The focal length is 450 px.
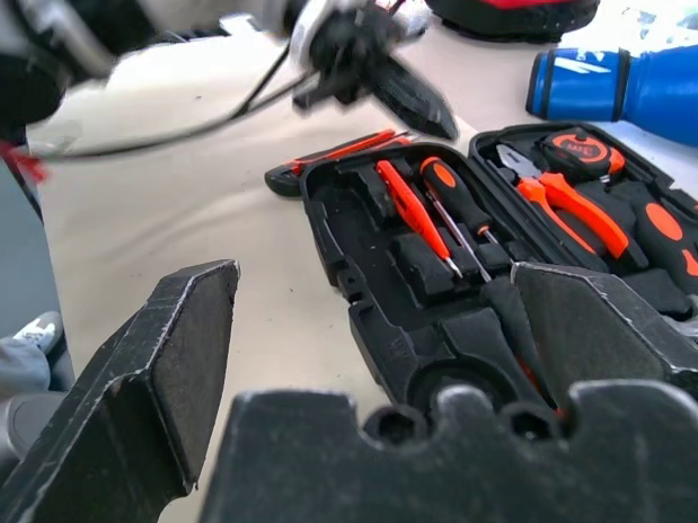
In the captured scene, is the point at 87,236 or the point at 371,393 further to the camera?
the point at 87,236

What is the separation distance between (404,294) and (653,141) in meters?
0.301

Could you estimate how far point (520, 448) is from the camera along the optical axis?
0.047 meters

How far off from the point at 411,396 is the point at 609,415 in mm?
187

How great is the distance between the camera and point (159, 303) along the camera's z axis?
0.229ft

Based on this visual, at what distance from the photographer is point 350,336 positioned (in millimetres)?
271

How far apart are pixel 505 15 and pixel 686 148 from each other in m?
0.245

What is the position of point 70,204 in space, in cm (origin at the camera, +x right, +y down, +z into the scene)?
(-21.4, -4.4, 33.8)

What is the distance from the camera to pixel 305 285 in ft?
0.973

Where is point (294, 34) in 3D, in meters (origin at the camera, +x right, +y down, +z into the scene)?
(-0.033, -0.139, 0.271)

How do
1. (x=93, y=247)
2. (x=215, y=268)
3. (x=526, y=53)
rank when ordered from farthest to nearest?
(x=526, y=53) → (x=93, y=247) → (x=215, y=268)

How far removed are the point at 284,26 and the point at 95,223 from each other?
0.642 feet

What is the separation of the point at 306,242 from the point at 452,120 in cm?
13.1

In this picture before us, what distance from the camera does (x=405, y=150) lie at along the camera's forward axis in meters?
0.368

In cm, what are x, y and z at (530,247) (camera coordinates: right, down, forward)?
(12.4, -1.0, 30.4)

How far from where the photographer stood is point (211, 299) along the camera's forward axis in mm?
83

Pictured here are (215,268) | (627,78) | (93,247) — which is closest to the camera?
(215,268)

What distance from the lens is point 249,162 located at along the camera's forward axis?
38.4cm

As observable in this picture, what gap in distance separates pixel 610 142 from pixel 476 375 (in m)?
0.274

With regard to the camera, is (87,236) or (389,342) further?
(87,236)

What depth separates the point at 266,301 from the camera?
28.6 centimetres

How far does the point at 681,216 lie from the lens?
32.8 centimetres

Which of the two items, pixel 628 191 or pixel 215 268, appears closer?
pixel 215 268
